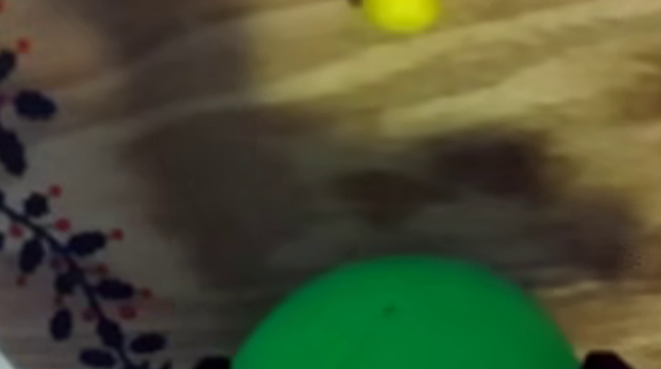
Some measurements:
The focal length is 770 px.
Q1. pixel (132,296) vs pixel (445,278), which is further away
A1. pixel (132,296)

